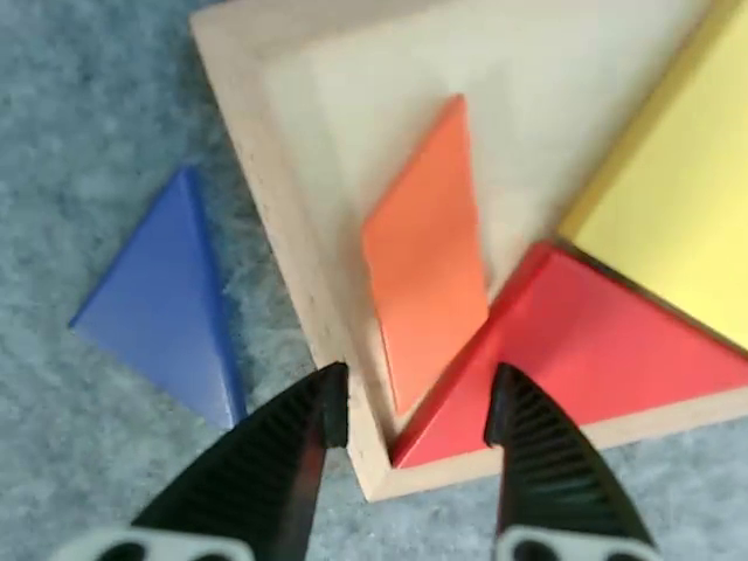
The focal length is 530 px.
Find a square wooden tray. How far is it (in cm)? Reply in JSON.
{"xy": [270, 223], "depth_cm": 11.3}
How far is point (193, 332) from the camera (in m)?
0.123
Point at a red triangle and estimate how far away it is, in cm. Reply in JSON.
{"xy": [573, 352], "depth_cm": 12.6}
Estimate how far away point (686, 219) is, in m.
0.116
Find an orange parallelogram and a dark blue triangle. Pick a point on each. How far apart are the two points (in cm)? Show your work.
Orange parallelogram: pixel (427, 269), depth ~ 11.9 cm
Dark blue triangle: pixel (165, 304), depth ~ 12.0 cm
Offset in the image plane ~ 6.0 cm
Depth offset = 12.0 - 11.9 = 0.1 cm
Distance = sqrt(offset in the image plane**2 + depth offset**2) = sqrt(6.0**2 + 0.1**2) = 6.0 cm
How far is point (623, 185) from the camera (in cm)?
11.2
